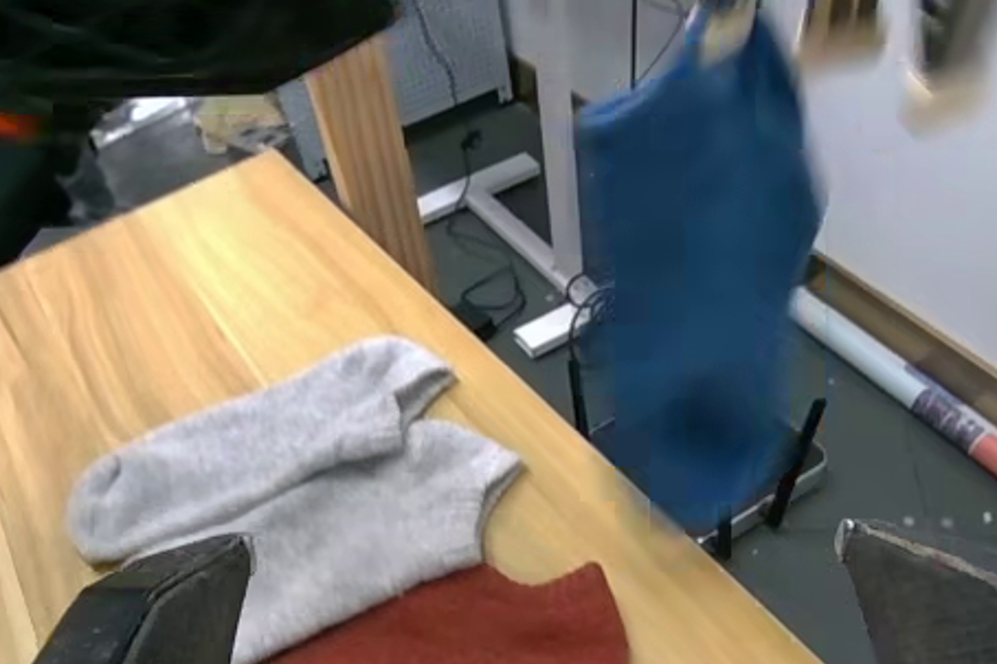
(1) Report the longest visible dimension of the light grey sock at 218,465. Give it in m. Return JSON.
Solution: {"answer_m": 0.187}
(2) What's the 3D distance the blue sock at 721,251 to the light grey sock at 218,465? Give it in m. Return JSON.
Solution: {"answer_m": 0.240}
